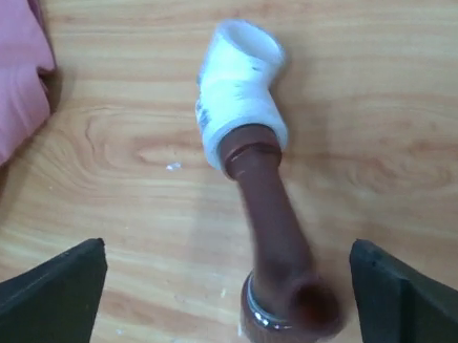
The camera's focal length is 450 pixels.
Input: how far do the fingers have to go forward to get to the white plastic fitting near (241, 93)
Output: 0.079 metres ahead.
